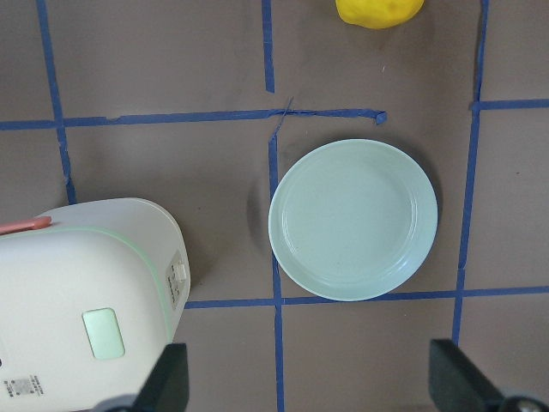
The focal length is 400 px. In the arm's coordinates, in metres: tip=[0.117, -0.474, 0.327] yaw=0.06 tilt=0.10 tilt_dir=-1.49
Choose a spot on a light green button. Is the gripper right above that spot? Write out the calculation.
Light green button: at (99, 321)
Spot straight below the gripper: (286, 202)
Offset right in the image ≈ -0.155 m
Offset up in the image ≈ -0.062 m
Image right, in the arm's axes = (cos(yaw), sin(yaw)) = (cos(0.06), sin(0.06)) = (0.998, 0.060)
Image up, in the arm's axes = (-sin(yaw), cos(yaw)) = (-0.060, 0.998)
Move = offset right × image right + offset up × image up = -0.155 × (0.998, 0.060) + (-0.062) × (-0.060, 0.998) = (-0.151, -0.071) m
New position = tip + move = (0.117, -0.474) + (-0.151, -0.071) = (-0.034, -0.545) m
Distance to move = √((-0.151)² + (-0.071)²) = 0.167 m
Lined up (within 0.02 m)? 0.167 ≥ 0.02, so no
